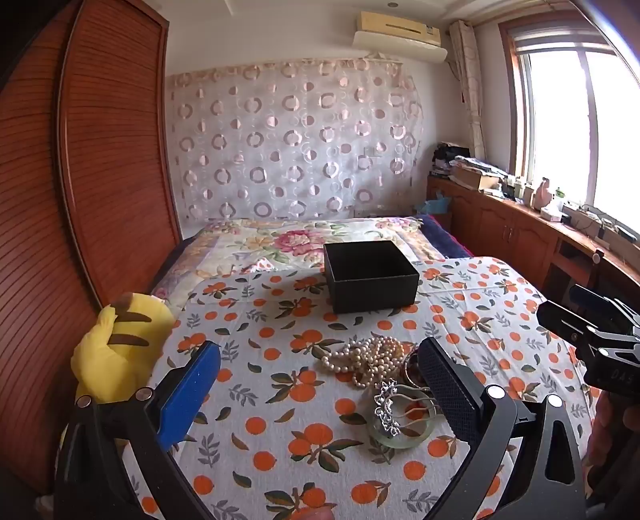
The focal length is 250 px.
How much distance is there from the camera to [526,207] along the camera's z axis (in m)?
1.201

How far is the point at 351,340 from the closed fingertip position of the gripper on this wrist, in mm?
193

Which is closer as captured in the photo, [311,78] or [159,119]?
[159,119]

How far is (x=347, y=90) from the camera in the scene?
1692mm

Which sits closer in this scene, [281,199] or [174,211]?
[174,211]

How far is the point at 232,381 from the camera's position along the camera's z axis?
9.96 inches

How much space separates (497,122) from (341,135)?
1446 mm

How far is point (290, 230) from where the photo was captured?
1.408 meters

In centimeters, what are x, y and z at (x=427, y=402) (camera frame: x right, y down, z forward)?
(11.4, 13.9, 21.9)

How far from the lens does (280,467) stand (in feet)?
0.550

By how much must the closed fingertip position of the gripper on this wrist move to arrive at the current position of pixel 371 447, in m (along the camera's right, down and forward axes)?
(0.048, 0.128, 0.053)

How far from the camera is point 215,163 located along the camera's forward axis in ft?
6.174

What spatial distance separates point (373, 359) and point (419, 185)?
2.295m

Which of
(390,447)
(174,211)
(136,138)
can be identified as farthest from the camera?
(174,211)

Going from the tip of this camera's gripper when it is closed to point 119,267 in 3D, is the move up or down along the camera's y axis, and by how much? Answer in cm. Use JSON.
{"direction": "up", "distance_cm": 5.3}

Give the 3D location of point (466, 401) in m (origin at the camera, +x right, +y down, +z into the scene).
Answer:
(0.048, 0.042, 0.062)

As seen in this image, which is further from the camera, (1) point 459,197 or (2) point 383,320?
(1) point 459,197

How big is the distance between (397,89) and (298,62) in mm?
908

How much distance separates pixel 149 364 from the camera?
1.308 feet

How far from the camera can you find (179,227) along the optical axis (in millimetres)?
1265

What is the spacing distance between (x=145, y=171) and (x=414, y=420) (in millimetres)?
1279

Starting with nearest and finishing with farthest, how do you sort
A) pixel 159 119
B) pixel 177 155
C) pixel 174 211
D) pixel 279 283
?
pixel 279 283 < pixel 159 119 < pixel 174 211 < pixel 177 155

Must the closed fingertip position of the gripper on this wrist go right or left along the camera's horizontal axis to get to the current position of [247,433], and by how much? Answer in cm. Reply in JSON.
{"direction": "left", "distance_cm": 7.1}

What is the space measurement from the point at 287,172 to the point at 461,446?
216.4 cm

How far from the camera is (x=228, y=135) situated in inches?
70.10

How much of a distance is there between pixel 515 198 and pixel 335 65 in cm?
183.1

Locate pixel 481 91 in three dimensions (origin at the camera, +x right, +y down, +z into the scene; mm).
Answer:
(1460, -1638, 1396)
